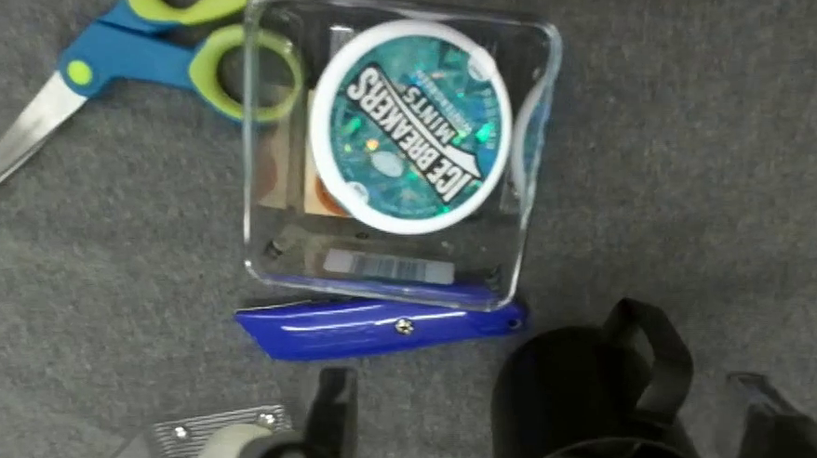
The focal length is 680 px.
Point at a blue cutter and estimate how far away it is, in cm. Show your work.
Location: (381, 329)
Opposite edges: (249, 335), (526, 320)
Apparent size = sqrt((526 - 249)^2 + (335 - 320)^2) = 277 px
Actual size: about 13.8 cm
Depth = focal length * actual size / apparent size = 680 * 13.8 / 277 = 33.9 cm
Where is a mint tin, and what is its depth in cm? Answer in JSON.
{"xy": [408, 127], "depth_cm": 25.8}
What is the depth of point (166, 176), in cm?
31.9
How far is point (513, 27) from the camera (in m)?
0.281
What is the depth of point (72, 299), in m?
0.351
